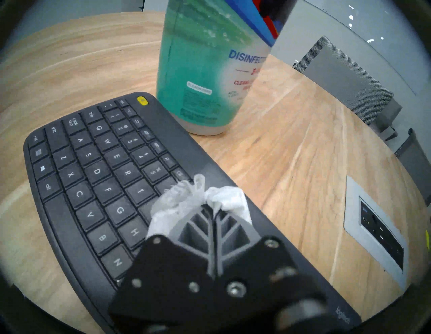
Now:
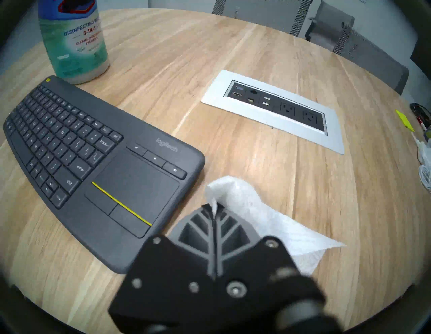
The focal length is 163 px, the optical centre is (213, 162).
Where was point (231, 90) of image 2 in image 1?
[361, 214]
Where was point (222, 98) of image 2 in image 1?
[359, 227]
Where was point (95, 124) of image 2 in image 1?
hidden
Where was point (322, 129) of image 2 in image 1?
[402, 266]
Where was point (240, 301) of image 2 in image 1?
on the gripper
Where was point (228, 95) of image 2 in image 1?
[361, 222]
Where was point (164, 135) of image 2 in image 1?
[342, 302]
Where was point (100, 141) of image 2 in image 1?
hidden
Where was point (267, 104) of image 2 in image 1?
[382, 237]
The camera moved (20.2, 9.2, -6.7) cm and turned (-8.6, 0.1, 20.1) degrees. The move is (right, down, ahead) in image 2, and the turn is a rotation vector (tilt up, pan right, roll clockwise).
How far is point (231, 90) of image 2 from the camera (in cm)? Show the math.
Match in image 1: (361, 214)
Lens distortion: too large to triangulate
Depth by eye: about 28.3 cm
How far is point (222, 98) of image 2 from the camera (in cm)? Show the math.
Match in image 1: (359, 227)
Lens distortion: too large to triangulate
Depth by eye: about 26.8 cm
